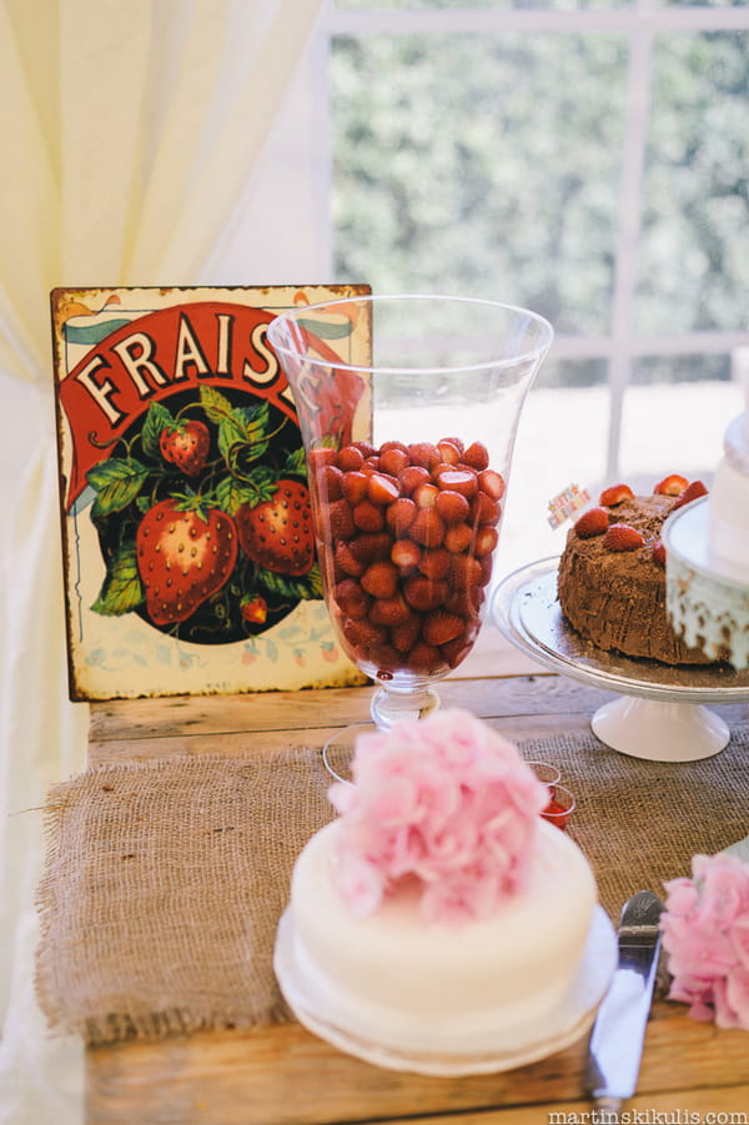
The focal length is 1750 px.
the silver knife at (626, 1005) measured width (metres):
0.03
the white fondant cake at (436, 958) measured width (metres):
0.20
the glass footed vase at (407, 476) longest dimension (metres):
0.43
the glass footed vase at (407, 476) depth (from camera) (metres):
1.50
